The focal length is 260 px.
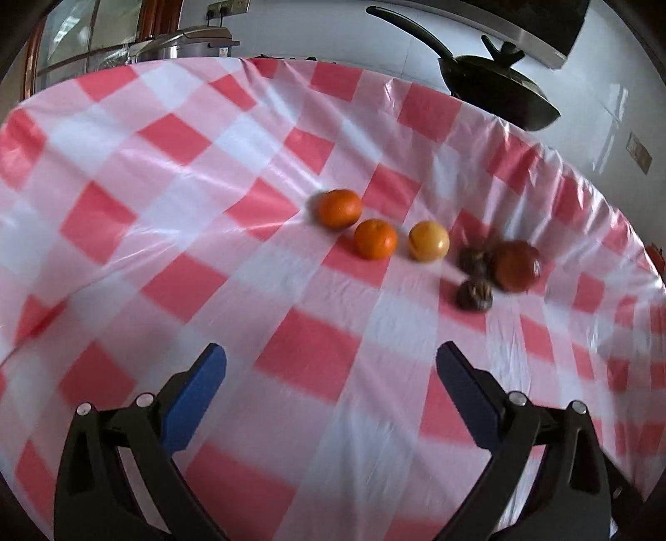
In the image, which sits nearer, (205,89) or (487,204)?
(205,89)

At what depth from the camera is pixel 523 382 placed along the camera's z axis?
17.3 centimetres

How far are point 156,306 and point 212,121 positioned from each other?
17.6 centimetres

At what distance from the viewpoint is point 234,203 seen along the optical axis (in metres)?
0.22

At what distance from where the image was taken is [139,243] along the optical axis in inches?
6.85

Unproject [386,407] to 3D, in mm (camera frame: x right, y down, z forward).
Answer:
(36, 86, 146)

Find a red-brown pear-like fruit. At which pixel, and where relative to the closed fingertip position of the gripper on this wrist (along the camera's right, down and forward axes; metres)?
(516, 265), offset (0.208, -0.044, 0.103)

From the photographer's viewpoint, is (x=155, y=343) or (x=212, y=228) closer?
(x=155, y=343)

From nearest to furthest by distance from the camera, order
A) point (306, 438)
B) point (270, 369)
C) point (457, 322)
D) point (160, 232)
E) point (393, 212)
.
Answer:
point (306, 438)
point (270, 369)
point (160, 232)
point (457, 322)
point (393, 212)

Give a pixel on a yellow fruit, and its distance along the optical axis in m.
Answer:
[428,240], 0.241 m

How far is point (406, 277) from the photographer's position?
0.24m

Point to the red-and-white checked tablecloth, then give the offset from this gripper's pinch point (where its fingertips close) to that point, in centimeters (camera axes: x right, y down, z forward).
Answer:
(166, 249), offset (-14.9, -5.6, 6.6)

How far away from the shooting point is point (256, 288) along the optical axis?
0.20 metres

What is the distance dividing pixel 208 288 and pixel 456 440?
215 millimetres

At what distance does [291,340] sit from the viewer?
0.556ft

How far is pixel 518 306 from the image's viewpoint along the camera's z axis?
24.9 centimetres

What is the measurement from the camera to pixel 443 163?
24.9 cm

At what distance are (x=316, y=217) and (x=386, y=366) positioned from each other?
0.17 metres

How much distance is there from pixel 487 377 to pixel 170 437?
10.7 centimetres

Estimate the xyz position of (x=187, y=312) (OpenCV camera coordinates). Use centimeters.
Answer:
(-10.6, 2.9, 16.5)

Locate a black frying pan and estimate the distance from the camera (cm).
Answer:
(495, 87), 30.7 cm

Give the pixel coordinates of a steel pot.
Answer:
(187, 42)
